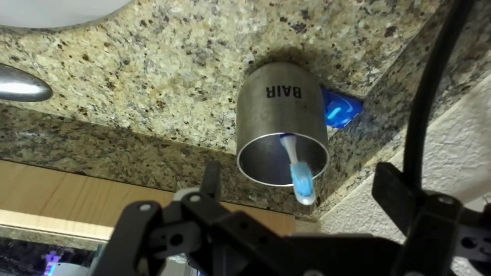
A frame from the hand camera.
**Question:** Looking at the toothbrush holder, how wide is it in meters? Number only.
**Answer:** 0.079

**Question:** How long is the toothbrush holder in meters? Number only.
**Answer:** 0.118

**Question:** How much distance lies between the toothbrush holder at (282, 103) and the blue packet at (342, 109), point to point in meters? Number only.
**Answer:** 0.108

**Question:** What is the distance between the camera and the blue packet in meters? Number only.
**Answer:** 0.308

